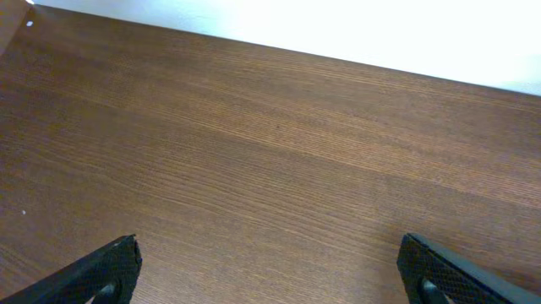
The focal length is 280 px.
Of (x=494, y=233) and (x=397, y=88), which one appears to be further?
(x=397, y=88)

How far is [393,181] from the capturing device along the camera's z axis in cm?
34.3

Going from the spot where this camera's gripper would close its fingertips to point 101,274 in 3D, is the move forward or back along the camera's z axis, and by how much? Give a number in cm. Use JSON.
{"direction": "back", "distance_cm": 2.1}

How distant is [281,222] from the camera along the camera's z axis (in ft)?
1.118

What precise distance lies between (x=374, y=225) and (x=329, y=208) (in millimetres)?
57

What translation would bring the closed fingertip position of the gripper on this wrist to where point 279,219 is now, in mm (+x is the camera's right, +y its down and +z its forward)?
(10, 50, 247)

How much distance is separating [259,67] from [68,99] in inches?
11.89

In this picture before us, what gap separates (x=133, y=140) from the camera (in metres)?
0.392

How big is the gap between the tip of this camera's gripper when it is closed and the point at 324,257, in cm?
25.5

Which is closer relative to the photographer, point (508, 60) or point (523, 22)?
point (523, 22)

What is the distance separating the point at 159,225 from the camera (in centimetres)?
35.3

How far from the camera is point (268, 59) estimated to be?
0.410m

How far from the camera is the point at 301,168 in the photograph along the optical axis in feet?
1.175

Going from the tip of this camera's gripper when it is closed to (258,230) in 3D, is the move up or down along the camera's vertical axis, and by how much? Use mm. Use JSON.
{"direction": "down", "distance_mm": 64}

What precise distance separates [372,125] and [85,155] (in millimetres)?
405

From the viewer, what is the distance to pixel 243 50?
0.419 metres

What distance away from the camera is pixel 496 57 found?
1.056 feet

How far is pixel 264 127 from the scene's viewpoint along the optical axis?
1.246 ft

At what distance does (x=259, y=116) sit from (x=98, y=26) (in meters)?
0.330

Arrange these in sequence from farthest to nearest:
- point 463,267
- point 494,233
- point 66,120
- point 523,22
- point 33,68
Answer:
1. point 33,68
2. point 66,120
3. point 494,233
4. point 523,22
5. point 463,267

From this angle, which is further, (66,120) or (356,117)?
(66,120)

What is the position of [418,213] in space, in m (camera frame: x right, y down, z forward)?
(0.177, 0.073, 0.329)

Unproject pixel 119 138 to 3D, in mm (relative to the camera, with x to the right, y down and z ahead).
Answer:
(-220, -20, 395)

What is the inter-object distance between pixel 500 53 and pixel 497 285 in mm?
364

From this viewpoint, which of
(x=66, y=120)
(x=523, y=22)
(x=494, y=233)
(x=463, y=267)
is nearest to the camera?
(x=463, y=267)

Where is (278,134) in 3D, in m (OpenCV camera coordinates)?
(0.009, -0.025, 0.375)

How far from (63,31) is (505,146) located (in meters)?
0.690
